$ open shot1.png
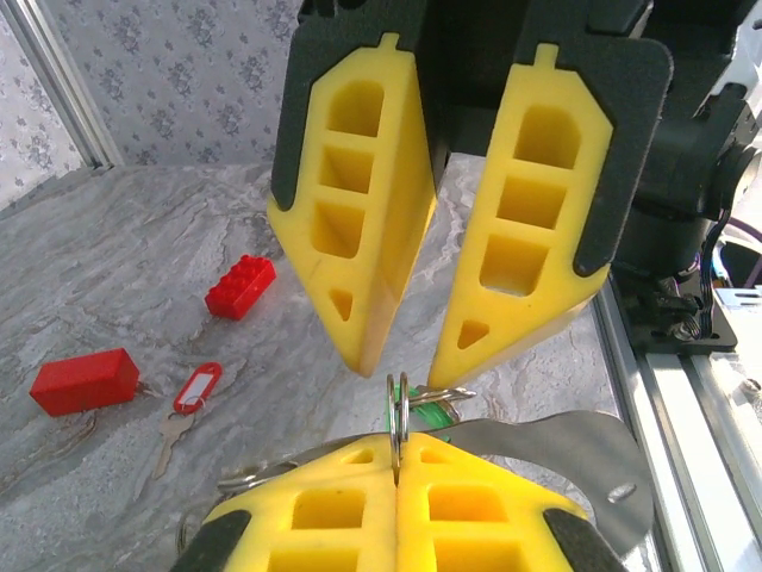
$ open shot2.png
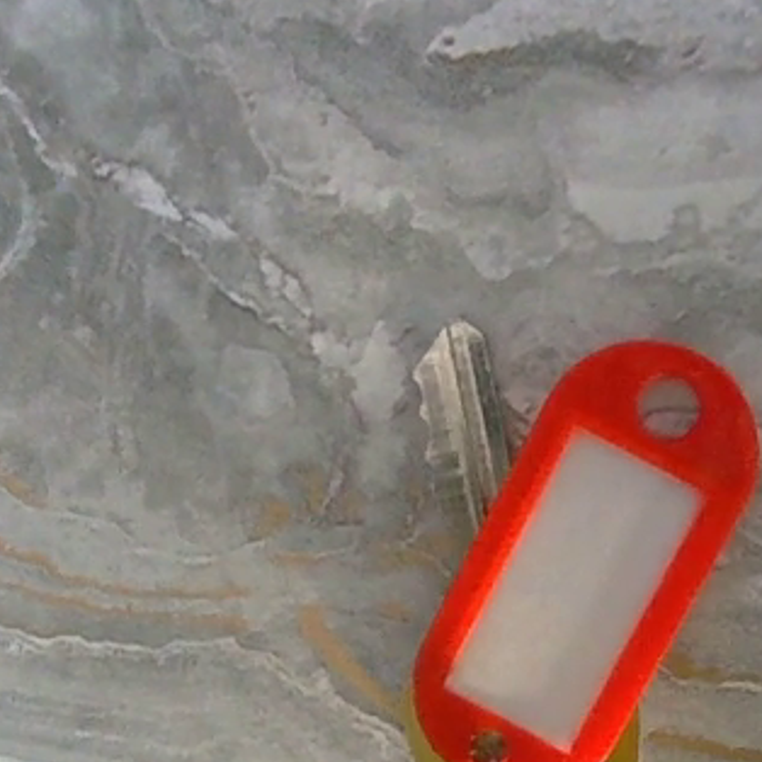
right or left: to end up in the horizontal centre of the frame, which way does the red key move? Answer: left
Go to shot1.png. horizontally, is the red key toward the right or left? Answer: left
